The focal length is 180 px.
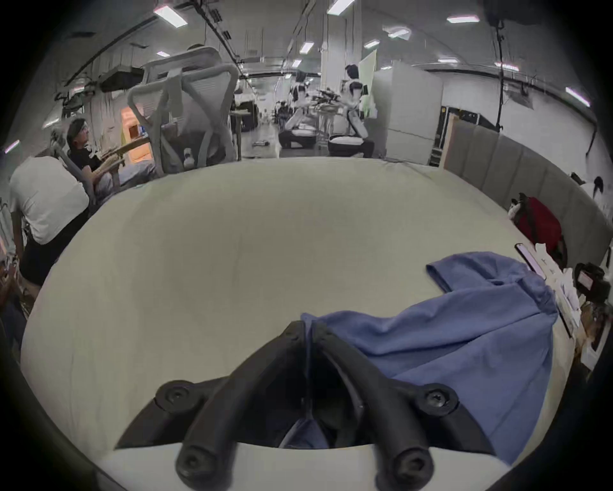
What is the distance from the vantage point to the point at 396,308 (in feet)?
0.693

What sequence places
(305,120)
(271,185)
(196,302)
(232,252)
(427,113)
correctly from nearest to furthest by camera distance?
(196,302), (232,252), (271,185), (427,113), (305,120)

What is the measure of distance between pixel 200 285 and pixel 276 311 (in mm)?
122

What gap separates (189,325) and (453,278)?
1.282 feet

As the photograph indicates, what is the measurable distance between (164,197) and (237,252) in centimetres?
45.9

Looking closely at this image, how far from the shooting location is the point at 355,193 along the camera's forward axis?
474 millimetres

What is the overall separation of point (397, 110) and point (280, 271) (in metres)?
3.161

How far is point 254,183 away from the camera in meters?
0.521

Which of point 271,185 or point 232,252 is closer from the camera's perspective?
point 232,252

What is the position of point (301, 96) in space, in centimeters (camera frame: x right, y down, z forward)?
(-9.9, -259.8, 247.4)

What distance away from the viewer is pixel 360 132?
93.81 inches

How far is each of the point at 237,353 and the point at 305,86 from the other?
3.645m

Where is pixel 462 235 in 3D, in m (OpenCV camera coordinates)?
(0.384, -0.026, 0.342)

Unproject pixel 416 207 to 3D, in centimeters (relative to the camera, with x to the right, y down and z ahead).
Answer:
(30.0, -10.6, 43.3)

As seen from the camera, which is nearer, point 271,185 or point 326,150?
point 271,185

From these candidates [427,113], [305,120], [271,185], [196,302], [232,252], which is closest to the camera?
[196,302]

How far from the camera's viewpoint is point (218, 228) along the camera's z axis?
340 mm

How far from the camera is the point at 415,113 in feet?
6.765

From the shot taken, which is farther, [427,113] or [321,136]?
[321,136]

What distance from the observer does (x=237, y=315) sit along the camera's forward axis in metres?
0.202

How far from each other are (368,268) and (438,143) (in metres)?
4.699

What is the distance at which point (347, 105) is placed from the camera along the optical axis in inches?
80.01

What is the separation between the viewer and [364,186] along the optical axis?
51.8 cm
